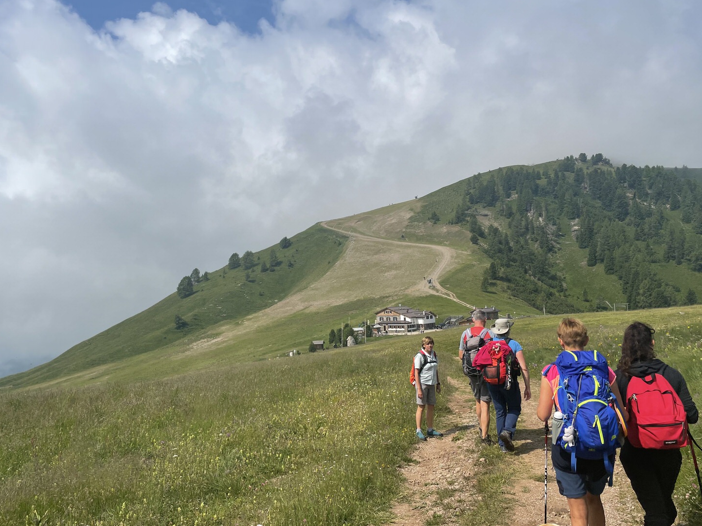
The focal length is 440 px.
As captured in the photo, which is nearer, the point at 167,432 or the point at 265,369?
the point at 167,432

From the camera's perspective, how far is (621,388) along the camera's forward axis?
196 inches

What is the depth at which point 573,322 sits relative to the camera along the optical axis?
17.3 feet

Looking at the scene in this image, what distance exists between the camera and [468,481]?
24.7ft

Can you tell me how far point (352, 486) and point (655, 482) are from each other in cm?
417

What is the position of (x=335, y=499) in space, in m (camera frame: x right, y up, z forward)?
(-0.22, -3.54, 6.64)

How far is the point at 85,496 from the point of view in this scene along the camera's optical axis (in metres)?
7.40

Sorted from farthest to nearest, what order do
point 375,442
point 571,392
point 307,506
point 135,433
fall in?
point 135,433, point 375,442, point 307,506, point 571,392

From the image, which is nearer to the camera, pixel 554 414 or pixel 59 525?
pixel 554 414

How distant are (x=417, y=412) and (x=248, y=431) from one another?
3996 millimetres

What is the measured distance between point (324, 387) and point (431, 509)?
8.60 meters

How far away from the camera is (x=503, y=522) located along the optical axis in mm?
5969

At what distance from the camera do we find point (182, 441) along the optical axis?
1042cm

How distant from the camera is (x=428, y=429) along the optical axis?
10.4 meters

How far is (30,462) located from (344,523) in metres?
7.48

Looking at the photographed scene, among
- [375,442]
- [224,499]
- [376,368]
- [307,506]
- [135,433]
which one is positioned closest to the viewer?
[307,506]

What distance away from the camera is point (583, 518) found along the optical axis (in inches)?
190

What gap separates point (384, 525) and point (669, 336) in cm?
1632

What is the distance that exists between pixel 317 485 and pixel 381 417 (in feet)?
13.3

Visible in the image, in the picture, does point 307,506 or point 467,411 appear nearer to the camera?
point 307,506

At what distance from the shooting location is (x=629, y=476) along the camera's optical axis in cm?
496

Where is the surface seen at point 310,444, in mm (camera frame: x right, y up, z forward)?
(-879, -3975, 9708)

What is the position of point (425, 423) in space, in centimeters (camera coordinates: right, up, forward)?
(186, -400, 1101)
